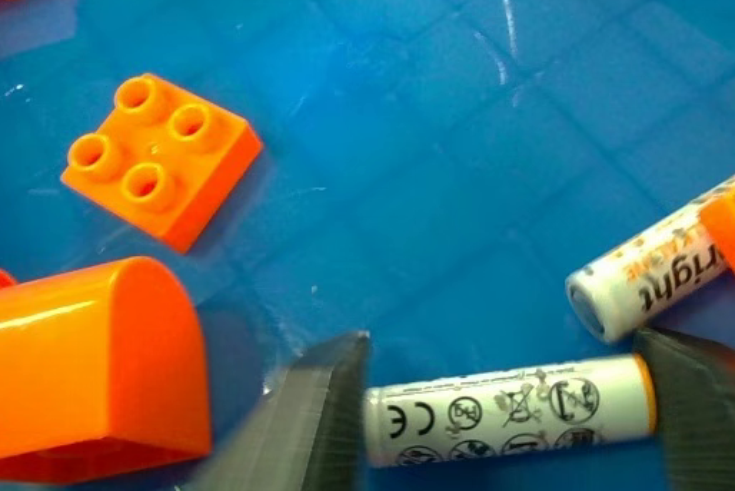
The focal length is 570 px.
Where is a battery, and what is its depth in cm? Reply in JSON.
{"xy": [595, 400], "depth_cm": 9.5}
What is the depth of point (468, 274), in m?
0.12
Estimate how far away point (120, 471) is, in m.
0.11
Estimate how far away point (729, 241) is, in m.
0.09
